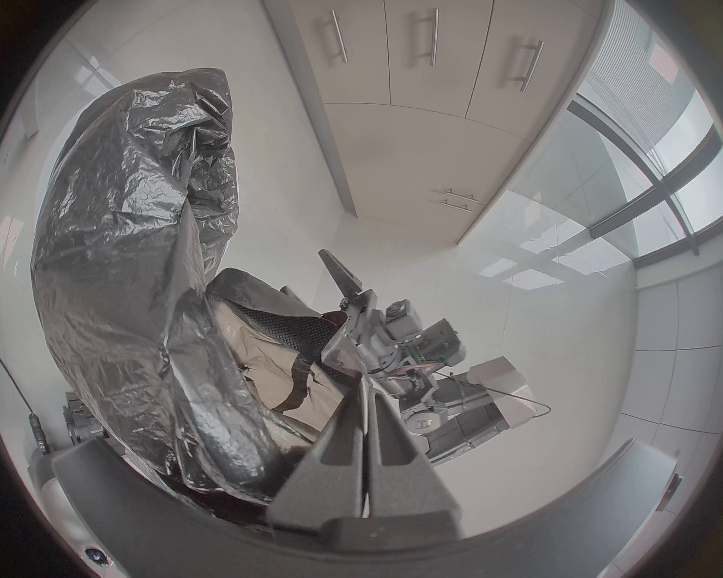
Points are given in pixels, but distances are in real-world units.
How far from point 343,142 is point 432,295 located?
0.900 m

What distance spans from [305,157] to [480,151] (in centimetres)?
65.2

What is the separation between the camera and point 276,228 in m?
0.679

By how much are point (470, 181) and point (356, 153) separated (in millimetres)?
465

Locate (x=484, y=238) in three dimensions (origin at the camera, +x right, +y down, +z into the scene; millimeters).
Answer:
(793, -338, 1118)

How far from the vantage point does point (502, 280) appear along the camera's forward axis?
3.458ft

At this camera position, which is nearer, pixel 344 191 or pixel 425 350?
pixel 425 350

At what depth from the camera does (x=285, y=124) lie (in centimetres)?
51.0

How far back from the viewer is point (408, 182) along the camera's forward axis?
0.775 metres

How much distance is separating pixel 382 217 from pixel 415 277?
419 mm

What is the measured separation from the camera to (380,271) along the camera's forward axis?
117.5 centimetres

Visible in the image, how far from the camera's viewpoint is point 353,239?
1238 mm

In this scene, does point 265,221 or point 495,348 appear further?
point 495,348

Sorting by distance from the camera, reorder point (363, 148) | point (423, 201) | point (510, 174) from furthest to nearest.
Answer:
point (423, 201) → point (363, 148) → point (510, 174)

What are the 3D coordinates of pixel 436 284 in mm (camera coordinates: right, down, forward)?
(440, -34, 1111)

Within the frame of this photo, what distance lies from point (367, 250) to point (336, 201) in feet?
1.166

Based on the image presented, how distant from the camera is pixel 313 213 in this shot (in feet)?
2.990

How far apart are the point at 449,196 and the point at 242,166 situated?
79.7 centimetres

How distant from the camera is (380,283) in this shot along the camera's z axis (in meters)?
1.162

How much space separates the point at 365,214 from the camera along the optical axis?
117.4 cm

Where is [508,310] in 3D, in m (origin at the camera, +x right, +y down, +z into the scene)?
(0.897, 0.126, 1.015)

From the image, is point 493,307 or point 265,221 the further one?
point 493,307

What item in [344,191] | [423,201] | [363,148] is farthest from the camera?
[344,191]
